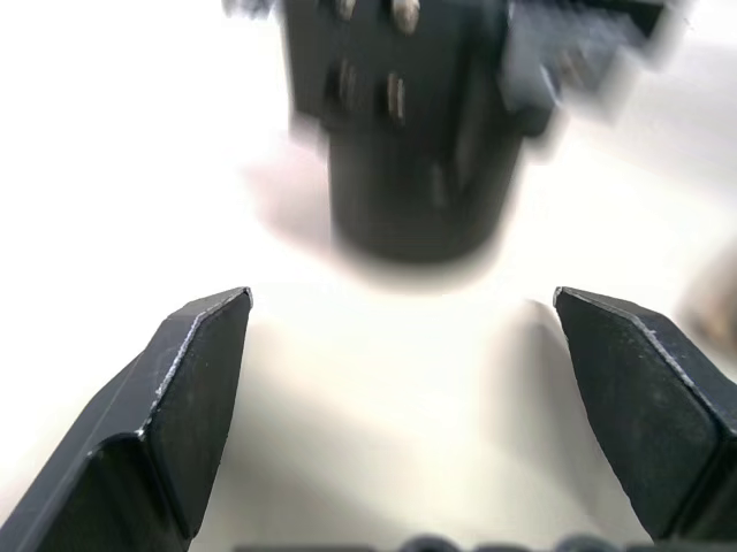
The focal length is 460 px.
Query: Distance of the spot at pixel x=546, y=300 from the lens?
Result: 114 mm.
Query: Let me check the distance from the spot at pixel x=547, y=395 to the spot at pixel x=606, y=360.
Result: 21 mm.
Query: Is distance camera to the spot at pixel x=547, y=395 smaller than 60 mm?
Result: No.
